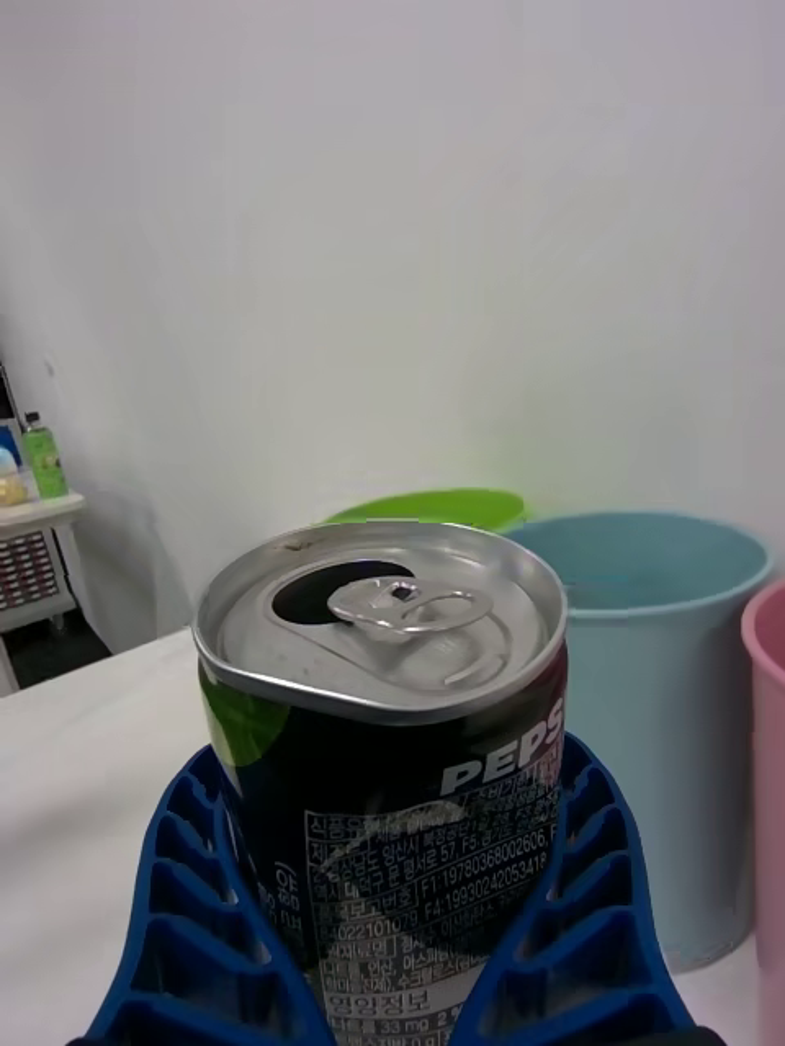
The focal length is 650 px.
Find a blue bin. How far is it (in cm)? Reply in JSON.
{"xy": [658, 666], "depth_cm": 29.5}
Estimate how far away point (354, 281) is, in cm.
64.9
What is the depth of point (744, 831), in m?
0.34
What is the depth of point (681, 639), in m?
0.29
